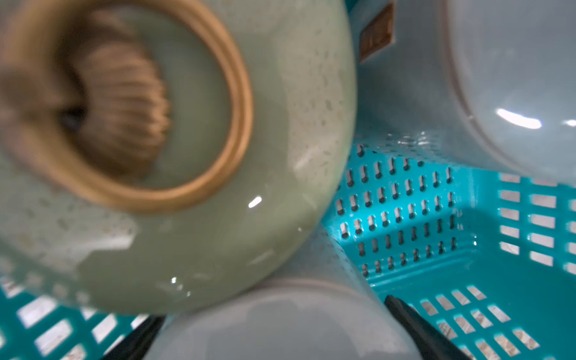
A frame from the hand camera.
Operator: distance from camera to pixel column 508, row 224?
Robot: 12.7cm
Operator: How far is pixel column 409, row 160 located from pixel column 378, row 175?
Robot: 1.9cm
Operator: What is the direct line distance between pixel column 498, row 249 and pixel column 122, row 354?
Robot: 19.2cm
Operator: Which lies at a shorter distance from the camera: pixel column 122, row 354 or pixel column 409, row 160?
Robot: pixel column 122, row 354
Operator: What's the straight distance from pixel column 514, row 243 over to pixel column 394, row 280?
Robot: 6.9cm
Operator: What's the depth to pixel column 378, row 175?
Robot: 13.3cm
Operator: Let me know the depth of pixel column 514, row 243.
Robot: 12.6cm
